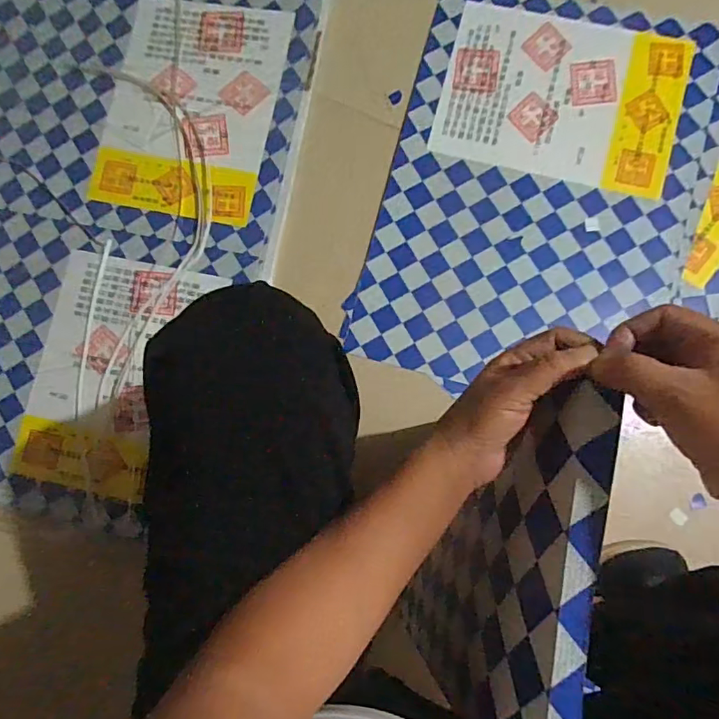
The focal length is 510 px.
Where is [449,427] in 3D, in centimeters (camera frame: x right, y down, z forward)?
(6.1, 5.0, 36.1)

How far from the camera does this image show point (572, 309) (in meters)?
0.814

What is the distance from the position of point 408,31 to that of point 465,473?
82.0 cm

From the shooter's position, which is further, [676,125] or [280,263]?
[676,125]

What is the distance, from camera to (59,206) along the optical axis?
80.4cm

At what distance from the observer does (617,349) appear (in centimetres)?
34.5

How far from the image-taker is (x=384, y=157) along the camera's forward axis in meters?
0.853

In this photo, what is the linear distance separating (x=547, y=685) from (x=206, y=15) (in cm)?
102.5

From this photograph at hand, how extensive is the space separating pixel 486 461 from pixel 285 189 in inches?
23.74

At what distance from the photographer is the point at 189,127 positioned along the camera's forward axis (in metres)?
0.832

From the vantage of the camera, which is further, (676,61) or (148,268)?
(676,61)

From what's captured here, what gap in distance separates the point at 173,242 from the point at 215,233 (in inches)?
2.71

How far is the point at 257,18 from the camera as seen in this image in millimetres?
875

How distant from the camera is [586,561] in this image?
326 millimetres

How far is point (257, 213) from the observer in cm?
80.7

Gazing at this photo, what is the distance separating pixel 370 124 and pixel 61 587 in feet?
2.942

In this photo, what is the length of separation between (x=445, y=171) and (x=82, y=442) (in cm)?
70.7

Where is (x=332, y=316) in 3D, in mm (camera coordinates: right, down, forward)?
(-45, -62, 789)

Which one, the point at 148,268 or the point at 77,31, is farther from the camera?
the point at 77,31

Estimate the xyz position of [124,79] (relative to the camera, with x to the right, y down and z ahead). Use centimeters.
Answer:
(-39.5, -46.0, 85.6)

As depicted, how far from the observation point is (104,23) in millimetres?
882
